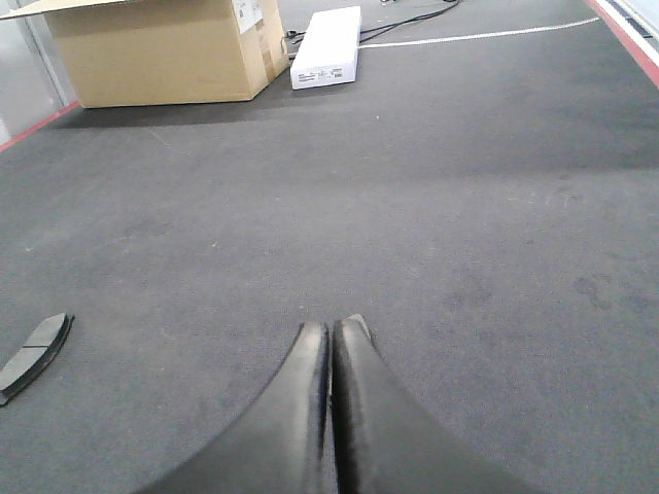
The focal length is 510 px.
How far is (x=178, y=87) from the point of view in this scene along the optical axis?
1151 mm

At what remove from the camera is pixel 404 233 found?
2.009 feet

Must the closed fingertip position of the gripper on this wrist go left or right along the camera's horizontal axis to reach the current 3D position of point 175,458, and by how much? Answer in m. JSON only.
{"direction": "left", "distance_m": 0.120}

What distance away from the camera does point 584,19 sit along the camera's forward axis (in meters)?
1.226

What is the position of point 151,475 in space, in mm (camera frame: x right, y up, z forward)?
(-136, -189, 395)

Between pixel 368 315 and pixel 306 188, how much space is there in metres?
0.329

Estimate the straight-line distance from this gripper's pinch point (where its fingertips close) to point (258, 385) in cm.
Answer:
28.7

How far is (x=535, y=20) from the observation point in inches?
50.70

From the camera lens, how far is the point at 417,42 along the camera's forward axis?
1.300 m

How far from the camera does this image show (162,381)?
47.5 cm

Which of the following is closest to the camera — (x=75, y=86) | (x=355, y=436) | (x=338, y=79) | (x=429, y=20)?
(x=355, y=436)

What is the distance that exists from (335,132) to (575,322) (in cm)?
55.8

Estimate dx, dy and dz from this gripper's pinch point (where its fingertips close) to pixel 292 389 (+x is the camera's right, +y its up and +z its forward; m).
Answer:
(-0.006, 0.003, -0.035)

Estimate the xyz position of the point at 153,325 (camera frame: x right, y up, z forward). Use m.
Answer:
(-0.184, -0.101, 0.541)

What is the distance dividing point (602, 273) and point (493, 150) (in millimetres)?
298

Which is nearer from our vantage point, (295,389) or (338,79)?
(295,389)

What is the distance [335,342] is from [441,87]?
975 mm

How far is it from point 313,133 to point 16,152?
64.3 cm

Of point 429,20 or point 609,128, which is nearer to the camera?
point 609,128

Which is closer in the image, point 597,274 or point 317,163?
point 597,274

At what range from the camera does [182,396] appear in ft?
1.493

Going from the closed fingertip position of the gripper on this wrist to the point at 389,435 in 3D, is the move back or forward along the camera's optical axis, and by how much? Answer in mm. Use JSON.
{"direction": "back", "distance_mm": 49}

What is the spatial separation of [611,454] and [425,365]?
146mm

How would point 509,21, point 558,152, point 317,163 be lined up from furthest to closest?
point 509,21, point 317,163, point 558,152

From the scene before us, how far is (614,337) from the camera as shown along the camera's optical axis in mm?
437

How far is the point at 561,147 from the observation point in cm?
72.8

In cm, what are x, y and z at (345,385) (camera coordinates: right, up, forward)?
(0.3, -2.8, 9.1)
